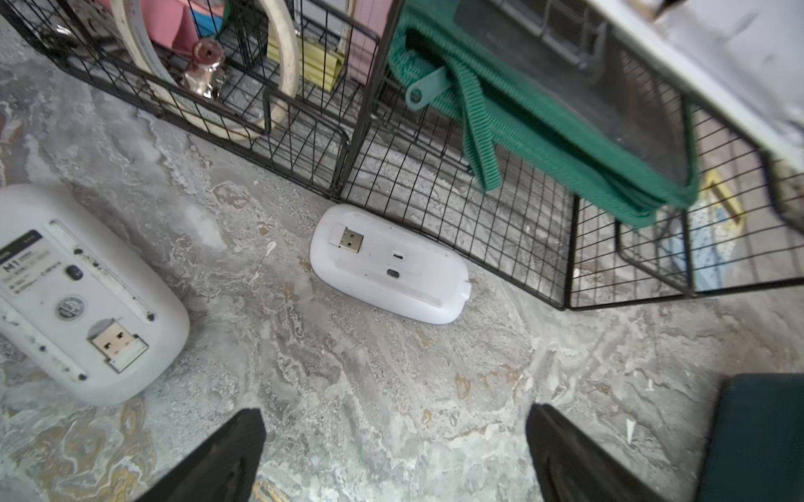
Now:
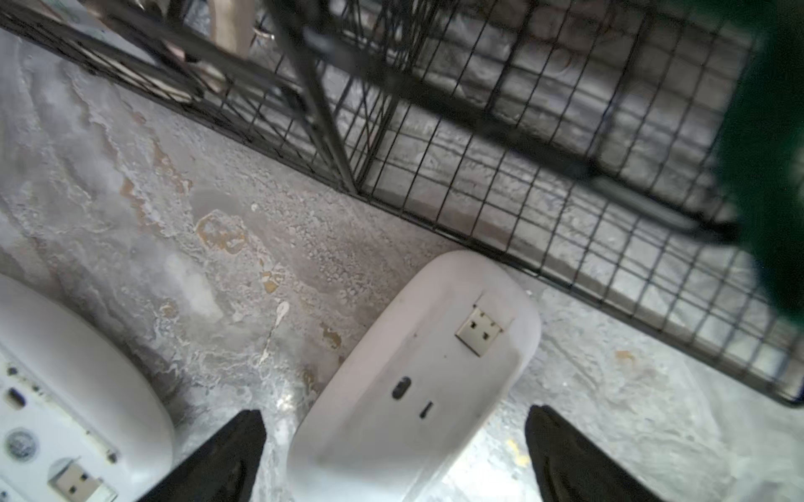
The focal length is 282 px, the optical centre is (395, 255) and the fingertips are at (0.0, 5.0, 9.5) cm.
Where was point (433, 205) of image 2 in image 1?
[380, 208]
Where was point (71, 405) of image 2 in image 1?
[122, 279]
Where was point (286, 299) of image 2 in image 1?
[274, 239]
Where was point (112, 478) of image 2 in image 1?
[147, 334]
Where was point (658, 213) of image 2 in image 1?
[487, 215]
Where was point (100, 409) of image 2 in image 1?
[143, 285]
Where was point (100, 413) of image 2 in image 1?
[143, 288]
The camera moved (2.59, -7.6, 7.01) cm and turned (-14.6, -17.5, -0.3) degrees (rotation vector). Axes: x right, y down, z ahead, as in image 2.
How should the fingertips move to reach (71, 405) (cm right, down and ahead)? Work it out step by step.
Same point in image 1: (122, 279)
Lens distortion: small
Without the rotation = (122, 279) rotated by (14.6, 17.5, 0.3) degrees = (252, 208)
Parallax in y = 208 - 405 = -197 px
Pixels from centre = 208 - 255 = -47 px
Depth = (focal length · move down - pixels from centre · move ahead) / parallax = (282 · (-7.6) - (-47) · 7.01) / (-197) = (-2143.2 - (-329.47)) / (-197) = -1813.73 / (-197) = 9.2 cm
Right of the camera ≈ -10.6 cm
Down from the camera ≈ 4.6 cm
Offset = (right, down, depth) - fingertips = (-10.6, 4.6, 9.2) - (0.0, 5.0, 9.5) = (-10.6, -0.4, -0.3) cm
Between the fingers? no
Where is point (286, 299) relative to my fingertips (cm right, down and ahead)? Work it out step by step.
Same point in image 1: (274, 239)
Lens distortion: small
Without the rotation = (274, 239) rotated by (14.6, 17.5, 0.3) degrees = (364, 168)
Parallax in y = 168 - 299 = -131 px
Pixels from centre = 168 - 255 = -87 px
Depth = (focal length · move down - pixels from centre · move ahead) / parallax = (282 · (-7.6) - (-87) · 7.01) / (-131) = (-2143.2 - (-609.87)) / (-131) = -1533.33 / (-131) = 11.7 cm
Right of the camera = (x - centre x) · depth / focal length = (286 - 395) · 11.7 / 282 = -4.5 cm
Down from the camera = (y - centre y) · depth / focal length = (299 - 255) · 11.7 / 282 = 1.8 cm
Offset = (right, down, depth) - fingertips = (-4.5, 1.8, 11.7) - (0.0, 5.0, 9.5) = (-4.5, -3.2, 2.2) cm
Between the fingers? no
